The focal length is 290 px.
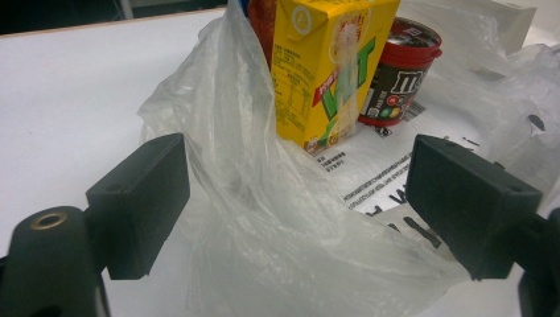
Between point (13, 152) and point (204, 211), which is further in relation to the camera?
point (13, 152)

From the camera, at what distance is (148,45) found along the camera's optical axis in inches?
12.80

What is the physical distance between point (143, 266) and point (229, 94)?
9.2 cm

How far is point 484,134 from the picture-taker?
26.0 centimetres

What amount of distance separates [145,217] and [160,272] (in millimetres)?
93

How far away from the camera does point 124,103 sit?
0.25 meters

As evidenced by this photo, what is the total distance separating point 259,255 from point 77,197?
148mm

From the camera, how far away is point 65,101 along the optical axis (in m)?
0.24

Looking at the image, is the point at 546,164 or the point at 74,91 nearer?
the point at 546,164

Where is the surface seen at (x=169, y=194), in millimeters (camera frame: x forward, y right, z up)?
(87, -33, -11)

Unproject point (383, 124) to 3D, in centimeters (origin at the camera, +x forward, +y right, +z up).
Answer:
(25.4, 9.2, 3.0)

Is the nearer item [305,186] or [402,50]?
[305,186]

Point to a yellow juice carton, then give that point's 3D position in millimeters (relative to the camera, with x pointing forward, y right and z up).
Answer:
(324, 65), at (161, 25, 53)

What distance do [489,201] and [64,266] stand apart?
9.1 cm

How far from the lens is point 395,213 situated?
0.16 m

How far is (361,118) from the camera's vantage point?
0.26m

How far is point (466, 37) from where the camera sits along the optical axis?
26.5 centimetres

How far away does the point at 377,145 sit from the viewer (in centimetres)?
23.8
